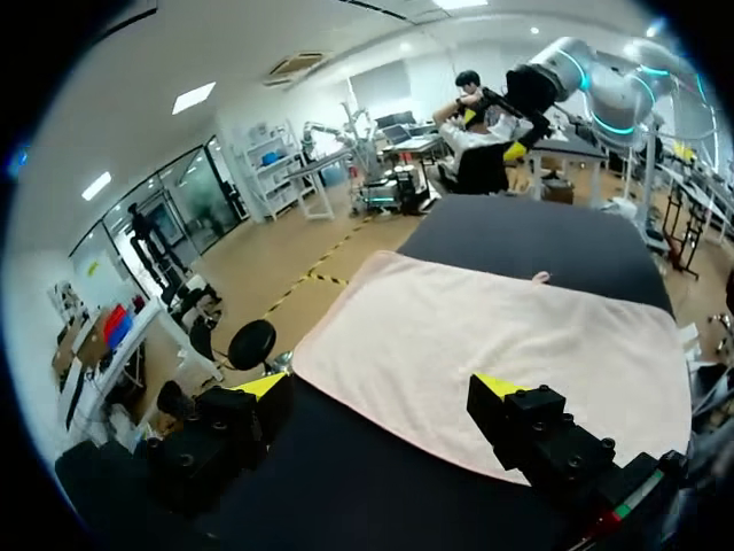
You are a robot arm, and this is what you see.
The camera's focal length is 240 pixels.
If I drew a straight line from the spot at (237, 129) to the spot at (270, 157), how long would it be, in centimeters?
Looks like 77.6 cm.

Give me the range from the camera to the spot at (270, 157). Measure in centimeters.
The depth is 328.2 cm.

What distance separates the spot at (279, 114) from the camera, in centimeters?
Somewhere near 311.5 cm.

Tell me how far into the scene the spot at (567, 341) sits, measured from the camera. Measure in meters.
It's about 0.281 m away.

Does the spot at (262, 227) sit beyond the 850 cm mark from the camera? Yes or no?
No.

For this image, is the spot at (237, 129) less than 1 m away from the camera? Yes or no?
No.

